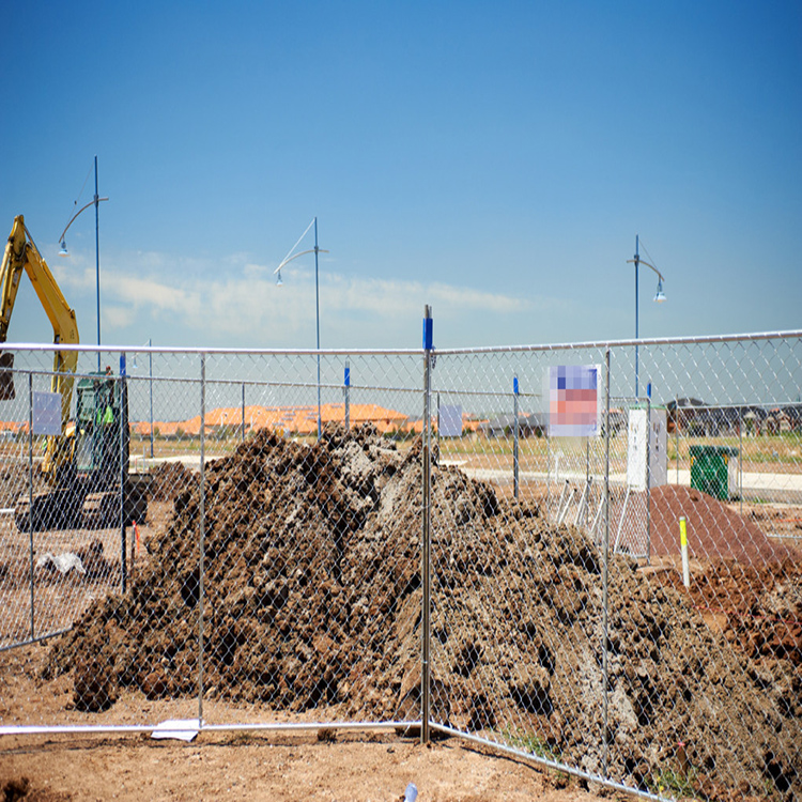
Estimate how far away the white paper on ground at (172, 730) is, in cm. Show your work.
Endpoints: (152, 730), (199, 730)
Actual size ≈ 36.4 cm
Size in the image = 199 − 152 = 47 px
Focal length ≈ 660 px
Depth = focal length × actual size / size in the image = 660 × 36.4 / 47 = 511.1 cm
